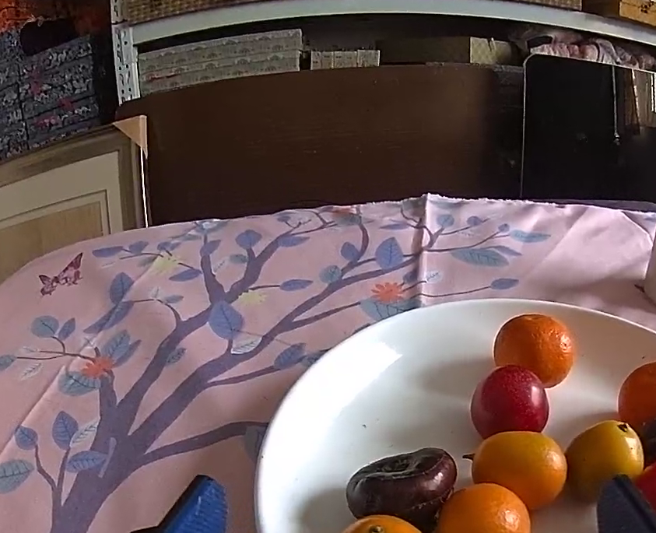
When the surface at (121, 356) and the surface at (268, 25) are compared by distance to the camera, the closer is the surface at (121, 356).
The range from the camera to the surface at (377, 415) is 23.9 cm.
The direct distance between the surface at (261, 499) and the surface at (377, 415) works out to 9.1 cm.
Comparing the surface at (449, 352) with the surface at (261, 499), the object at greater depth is the surface at (449, 352).
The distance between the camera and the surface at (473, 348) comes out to 27.2 cm.
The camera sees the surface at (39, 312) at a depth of 40.4 cm.
